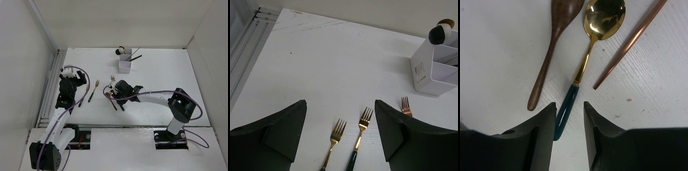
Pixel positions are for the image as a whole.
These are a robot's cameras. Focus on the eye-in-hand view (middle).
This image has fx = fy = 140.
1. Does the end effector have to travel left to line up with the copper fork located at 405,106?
Nope
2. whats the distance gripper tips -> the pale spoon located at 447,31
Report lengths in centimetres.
37.4
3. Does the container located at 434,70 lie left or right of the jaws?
right
